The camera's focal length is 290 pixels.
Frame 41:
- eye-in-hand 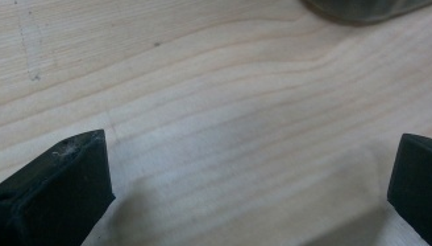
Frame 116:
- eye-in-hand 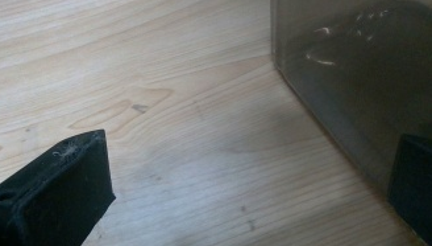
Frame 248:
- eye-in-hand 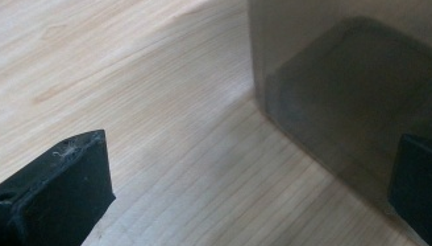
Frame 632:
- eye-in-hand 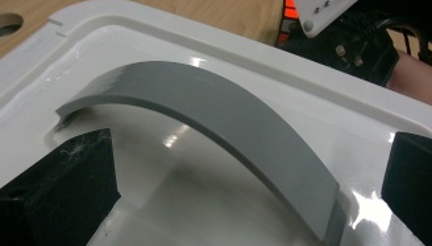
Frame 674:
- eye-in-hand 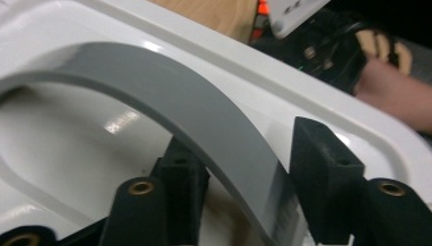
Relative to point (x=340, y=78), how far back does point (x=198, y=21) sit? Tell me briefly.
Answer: 15.8 cm, approximately.
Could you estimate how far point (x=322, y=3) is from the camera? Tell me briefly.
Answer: The camera is 17.6 cm from point (x=322, y=3).
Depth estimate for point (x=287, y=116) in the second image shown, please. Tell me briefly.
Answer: 15.7 cm, roughly.
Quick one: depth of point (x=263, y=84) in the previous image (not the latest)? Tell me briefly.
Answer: Maybe 18.7 cm.
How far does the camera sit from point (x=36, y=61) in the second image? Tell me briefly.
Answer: Estimated at 19.7 cm.
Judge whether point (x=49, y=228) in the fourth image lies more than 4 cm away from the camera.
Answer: Yes.
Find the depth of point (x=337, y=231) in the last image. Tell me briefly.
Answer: 7.8 cm, roughly.
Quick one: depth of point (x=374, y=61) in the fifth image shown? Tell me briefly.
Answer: I'd say 23.9 cm.
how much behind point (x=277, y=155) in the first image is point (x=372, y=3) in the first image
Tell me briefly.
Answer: Just about 2.7 cm.
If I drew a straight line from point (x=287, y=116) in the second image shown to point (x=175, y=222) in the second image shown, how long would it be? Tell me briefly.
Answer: About 8.1 cm.
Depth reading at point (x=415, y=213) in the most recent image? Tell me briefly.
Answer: 6.1 cm, roughly.
